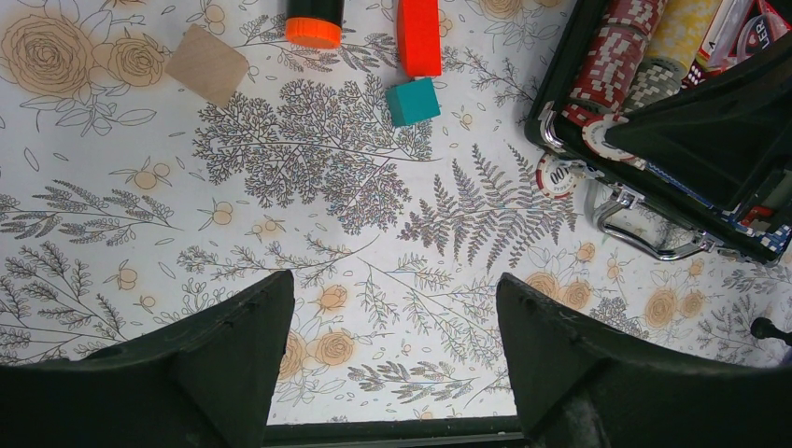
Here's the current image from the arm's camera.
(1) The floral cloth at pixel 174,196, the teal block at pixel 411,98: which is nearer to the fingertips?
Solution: teal block
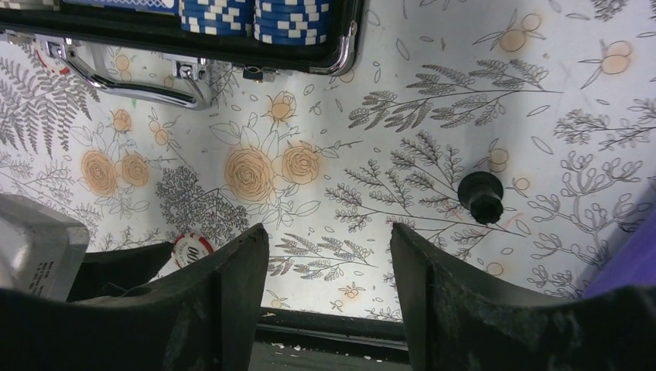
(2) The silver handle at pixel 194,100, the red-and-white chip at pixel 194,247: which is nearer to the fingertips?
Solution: silver handle
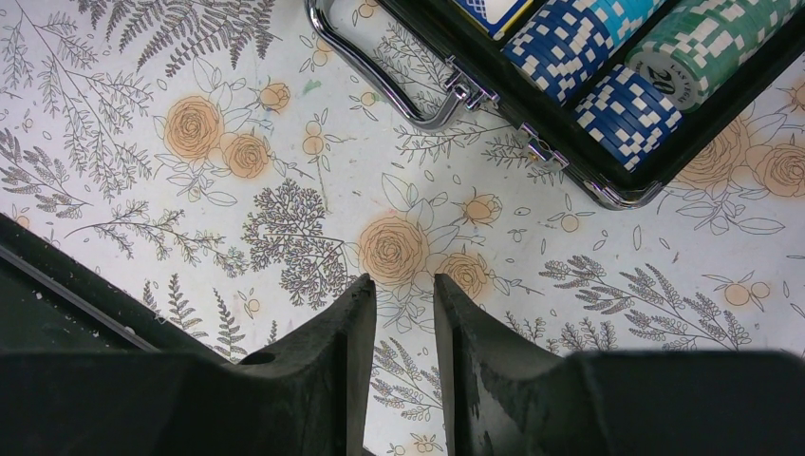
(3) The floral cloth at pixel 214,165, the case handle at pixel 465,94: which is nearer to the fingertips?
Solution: case handle
